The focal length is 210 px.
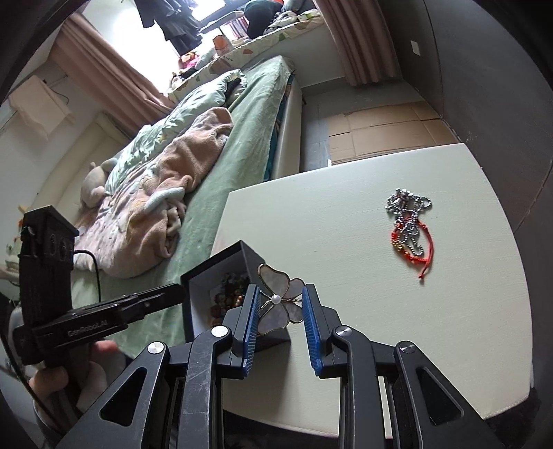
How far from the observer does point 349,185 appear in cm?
28.5

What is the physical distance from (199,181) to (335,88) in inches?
58.92

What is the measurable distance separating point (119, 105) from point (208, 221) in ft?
7.22

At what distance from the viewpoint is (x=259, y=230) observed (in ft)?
1.05

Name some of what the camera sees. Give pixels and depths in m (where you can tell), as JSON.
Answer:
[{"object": "butterfly brooch", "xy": [278, 304], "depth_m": 0.117}, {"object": "silver ball chain", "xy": [408, 211]}, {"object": "matte cream table", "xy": [346, 214], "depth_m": 0.265}, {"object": "red string bracelet", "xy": [420, 249]}]

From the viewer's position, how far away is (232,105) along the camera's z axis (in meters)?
0.72

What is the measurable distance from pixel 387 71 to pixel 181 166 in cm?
155.3

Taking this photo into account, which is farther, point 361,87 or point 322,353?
point 361,87

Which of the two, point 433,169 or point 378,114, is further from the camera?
point 378,114

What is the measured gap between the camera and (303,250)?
0.27 metres

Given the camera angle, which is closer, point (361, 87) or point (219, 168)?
point (219, 168)

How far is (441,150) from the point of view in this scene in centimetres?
23.1

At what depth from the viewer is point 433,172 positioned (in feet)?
0.74

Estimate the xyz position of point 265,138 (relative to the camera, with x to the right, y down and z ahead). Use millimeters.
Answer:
(-43, -311, 619)

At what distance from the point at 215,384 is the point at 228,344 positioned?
0.02 metres

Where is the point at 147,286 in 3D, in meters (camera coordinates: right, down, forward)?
(-0.286, 0.105, 0.389)

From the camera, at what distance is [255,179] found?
0.52 m

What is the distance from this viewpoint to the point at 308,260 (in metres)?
0.26
